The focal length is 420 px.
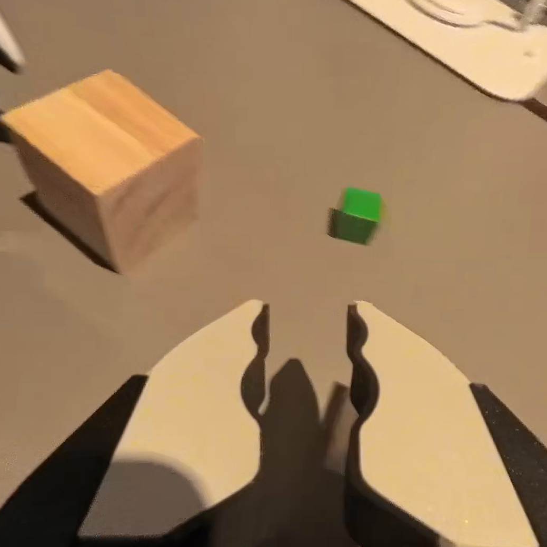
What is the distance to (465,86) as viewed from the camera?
33.8 cm

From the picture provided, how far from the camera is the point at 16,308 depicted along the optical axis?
187mm

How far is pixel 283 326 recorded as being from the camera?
19.9 centimetres

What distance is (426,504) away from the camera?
60mm

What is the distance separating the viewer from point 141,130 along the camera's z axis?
0.185 meters

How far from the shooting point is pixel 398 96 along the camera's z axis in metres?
0.315

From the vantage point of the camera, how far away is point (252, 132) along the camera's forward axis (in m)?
0.270

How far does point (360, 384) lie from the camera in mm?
94
